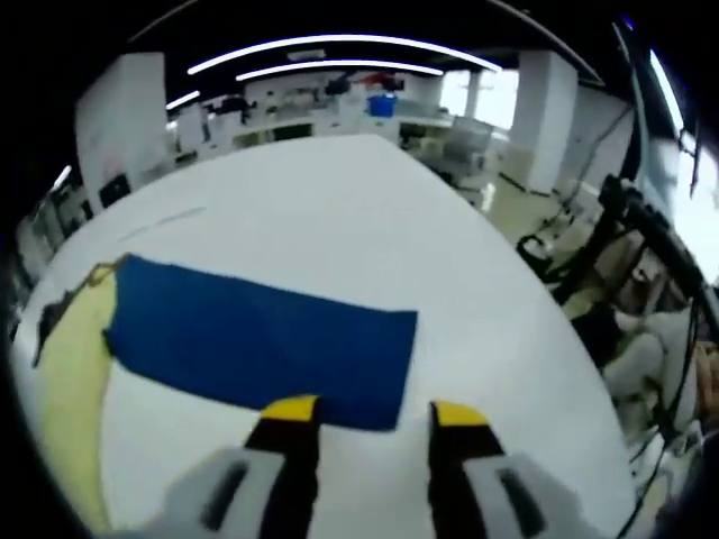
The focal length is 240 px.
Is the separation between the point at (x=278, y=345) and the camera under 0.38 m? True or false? true
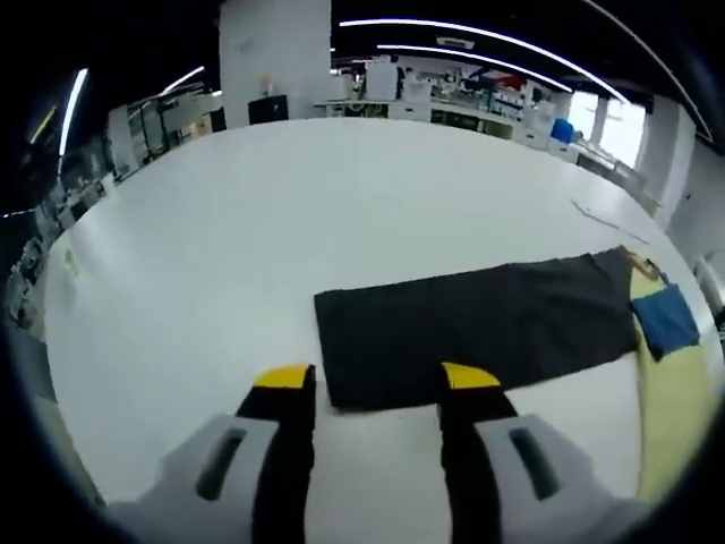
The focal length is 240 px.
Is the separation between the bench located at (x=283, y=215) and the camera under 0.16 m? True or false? false
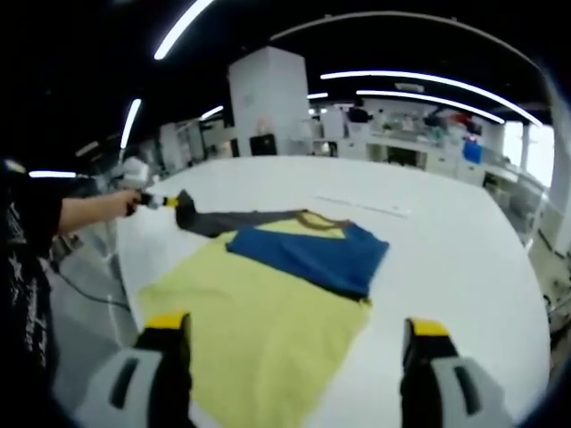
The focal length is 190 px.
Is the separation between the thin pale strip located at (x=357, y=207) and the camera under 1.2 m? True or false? true
